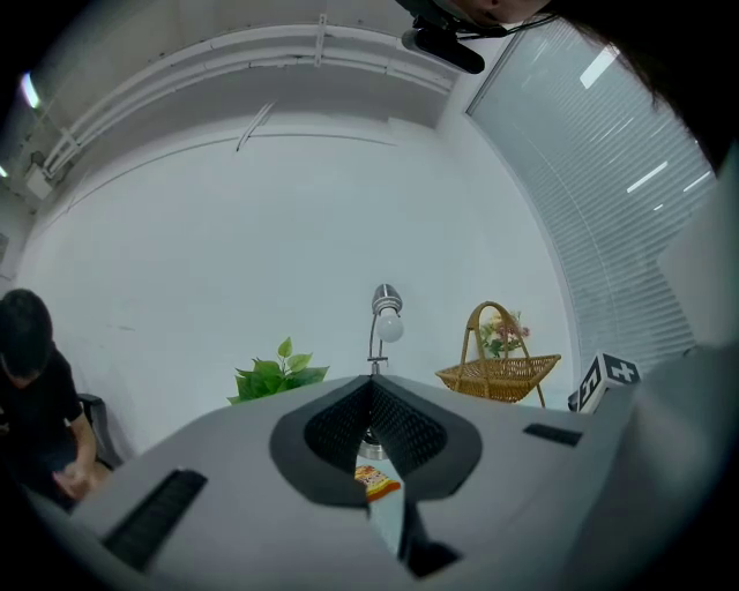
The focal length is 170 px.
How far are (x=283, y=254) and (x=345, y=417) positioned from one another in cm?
58.8

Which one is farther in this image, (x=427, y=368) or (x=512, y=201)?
(x=512, y=201)

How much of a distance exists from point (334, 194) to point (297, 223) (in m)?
0.21

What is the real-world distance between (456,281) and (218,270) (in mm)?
903

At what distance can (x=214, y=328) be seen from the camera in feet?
1.44

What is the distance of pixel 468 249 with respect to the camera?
750 mm

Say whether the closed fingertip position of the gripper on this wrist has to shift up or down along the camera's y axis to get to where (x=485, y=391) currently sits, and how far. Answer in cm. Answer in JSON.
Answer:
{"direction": "down", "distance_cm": 9.5}

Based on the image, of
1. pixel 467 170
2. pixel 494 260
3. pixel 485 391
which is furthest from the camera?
pixel 467 170

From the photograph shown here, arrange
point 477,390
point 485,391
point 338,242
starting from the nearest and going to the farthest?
point 485,391, point 477,390, point 338,242

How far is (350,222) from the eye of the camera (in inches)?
25.50

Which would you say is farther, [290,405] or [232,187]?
[232,187]

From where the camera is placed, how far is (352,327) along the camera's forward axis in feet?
1.78

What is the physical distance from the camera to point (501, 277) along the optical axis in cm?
72.2

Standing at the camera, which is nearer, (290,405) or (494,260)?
(290,405)

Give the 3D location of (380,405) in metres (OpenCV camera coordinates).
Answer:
(0.007, 0.067, 0.091)

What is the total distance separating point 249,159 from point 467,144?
4.173 ft

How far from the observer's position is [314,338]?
0.51 meters

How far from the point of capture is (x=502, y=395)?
189 mm

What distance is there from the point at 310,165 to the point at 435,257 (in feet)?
2.36

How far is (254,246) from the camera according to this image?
540 millimetres

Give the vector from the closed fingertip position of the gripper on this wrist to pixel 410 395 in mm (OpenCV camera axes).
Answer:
(12, -3, -33)

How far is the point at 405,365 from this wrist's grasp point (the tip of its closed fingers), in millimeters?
485

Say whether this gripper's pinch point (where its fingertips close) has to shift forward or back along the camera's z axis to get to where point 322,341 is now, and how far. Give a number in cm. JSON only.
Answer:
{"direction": "forward", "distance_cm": 40.0}

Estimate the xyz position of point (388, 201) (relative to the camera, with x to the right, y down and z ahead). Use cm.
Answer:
(8.8, -40.3, 72.2)

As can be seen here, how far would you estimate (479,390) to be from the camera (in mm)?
223

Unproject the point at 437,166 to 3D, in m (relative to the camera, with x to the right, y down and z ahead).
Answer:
(0.424, -0.778, 0.906)

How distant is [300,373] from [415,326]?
40.0 cm
